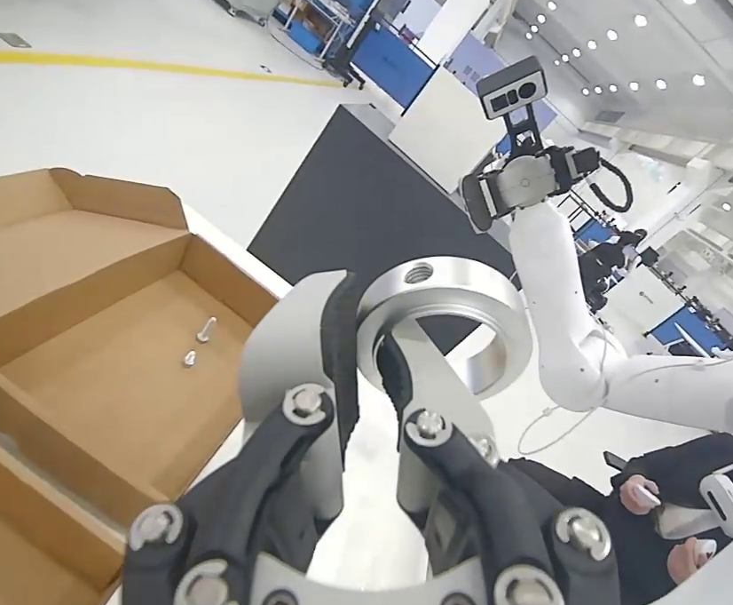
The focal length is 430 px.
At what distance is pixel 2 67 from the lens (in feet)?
6.070

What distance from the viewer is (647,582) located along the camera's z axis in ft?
3.300

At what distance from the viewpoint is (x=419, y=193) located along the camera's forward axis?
121.6 cm

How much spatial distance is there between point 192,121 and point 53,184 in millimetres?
2379

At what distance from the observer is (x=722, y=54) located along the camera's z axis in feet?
17.873

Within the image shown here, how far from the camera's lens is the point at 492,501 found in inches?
2.87

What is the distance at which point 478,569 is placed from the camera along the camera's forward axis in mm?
64

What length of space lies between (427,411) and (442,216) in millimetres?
1188

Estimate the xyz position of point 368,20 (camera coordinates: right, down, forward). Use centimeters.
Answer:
(2.8, -360.1, 542.9)

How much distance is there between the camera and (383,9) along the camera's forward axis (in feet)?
18.020

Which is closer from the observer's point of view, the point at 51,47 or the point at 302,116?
the point at 51,47

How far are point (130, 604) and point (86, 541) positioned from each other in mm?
307

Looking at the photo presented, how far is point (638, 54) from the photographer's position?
6.561 m

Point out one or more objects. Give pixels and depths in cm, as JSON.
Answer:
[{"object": "threaded metal collar", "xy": [470, 283], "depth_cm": 11.4}]

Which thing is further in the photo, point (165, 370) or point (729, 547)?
point (165, 370)

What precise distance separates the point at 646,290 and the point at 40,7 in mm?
7070

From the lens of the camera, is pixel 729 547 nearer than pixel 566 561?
No

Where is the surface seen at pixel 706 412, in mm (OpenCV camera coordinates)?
(412, 133, 490)
